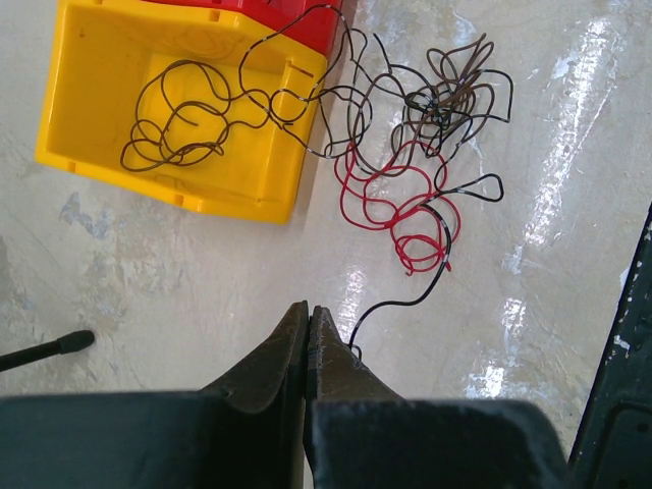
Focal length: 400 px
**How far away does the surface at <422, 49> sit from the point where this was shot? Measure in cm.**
It's 27.9 cm away.

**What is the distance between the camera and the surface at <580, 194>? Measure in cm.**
About 25.9 cm.

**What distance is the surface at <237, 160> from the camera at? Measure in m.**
It's roughly 0.318 m from the lens.

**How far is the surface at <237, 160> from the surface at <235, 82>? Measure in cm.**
Around 6.2 cm, point to point.

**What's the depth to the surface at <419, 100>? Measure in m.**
Close to 0.282 m.

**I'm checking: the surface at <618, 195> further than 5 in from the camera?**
yes

